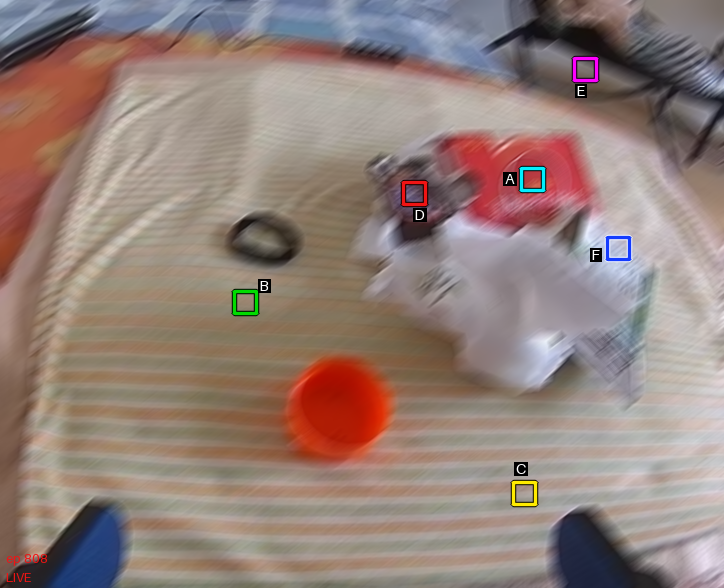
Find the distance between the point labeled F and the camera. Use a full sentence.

The point labeled F lies at roughly 34.0 cm from the camera.

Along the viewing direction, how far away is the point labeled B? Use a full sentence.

The point labeled B appears at a camera distance of 28.1 cm.

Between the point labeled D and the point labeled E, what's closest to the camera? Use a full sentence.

Between the point labeled D and the point labeled E, the lens is nearest to the point labeled D.

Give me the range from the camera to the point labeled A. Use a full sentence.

The camera depth at the point labeled A is 37.6 cm.

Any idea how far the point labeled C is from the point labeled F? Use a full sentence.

The 3D distance between the point labeled C and the point labeled F comes to 19.7 cm.

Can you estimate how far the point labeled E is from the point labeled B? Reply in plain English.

Straight-line distance, the point labeled B to the point labeled E: 195.6 cm.

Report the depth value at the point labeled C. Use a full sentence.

Measured from the camera, the point labeled C is 23.8 cm away.

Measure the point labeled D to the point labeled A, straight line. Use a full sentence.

distance from the point labeled D to the point labeled A is roughly 11.0 cm

